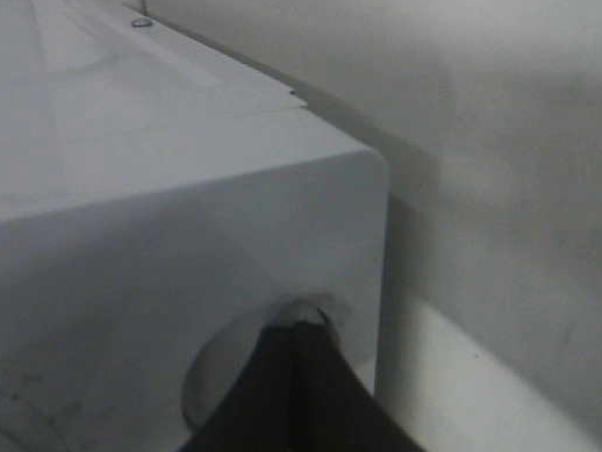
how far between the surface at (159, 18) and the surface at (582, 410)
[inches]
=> 10.1
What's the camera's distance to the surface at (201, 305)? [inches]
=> 4.0
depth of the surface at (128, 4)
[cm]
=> 31.9
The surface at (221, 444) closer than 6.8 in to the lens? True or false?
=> true
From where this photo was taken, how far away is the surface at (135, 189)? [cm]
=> 9.1
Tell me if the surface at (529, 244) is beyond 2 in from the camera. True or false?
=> true
